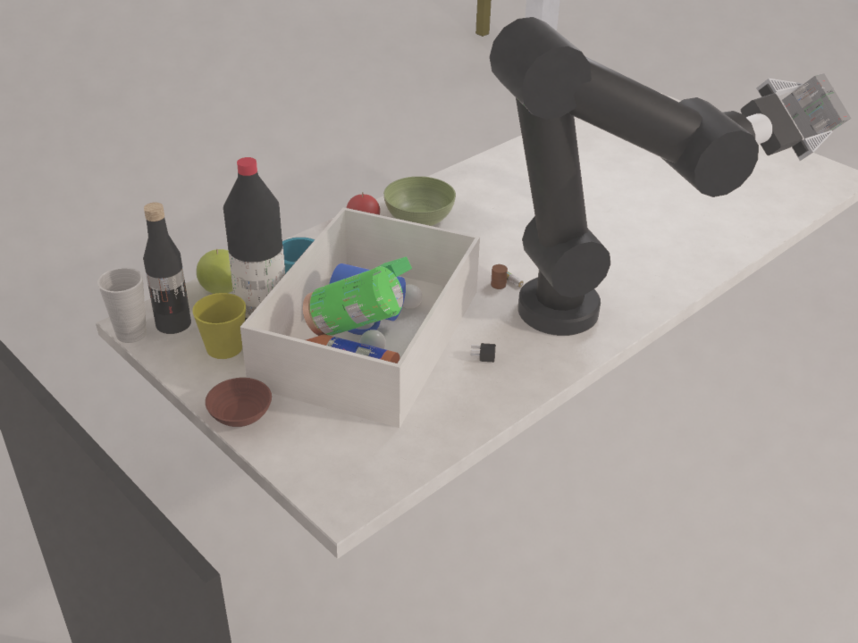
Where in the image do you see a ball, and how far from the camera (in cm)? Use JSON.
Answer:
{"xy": [374, 338], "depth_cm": 159.8}

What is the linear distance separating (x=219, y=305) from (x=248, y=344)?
15.5 centimetres

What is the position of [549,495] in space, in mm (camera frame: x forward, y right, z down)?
(2440, 299, 432)

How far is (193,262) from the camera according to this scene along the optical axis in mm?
3225

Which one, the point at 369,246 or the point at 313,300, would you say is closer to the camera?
the point at 313,300

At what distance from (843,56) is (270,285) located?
405.1 cm

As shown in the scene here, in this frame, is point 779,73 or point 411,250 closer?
point 411,250

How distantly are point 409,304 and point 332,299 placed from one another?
0.700ft

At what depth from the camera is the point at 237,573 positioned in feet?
7.32

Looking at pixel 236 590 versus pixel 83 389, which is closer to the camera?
pixel 236 590

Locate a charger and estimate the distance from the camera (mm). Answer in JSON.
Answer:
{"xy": [484, 352], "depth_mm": 1604}

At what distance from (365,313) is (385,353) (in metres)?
0.07

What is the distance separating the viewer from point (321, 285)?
174.2 centimetres

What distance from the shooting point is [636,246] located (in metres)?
1.91

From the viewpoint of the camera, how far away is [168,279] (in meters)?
1.60

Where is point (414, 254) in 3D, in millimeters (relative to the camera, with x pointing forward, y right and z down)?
(1769, -27, -122)

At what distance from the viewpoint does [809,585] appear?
2237 millimetres

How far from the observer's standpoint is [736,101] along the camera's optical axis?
4306 millimetres

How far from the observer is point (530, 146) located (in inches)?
58.57
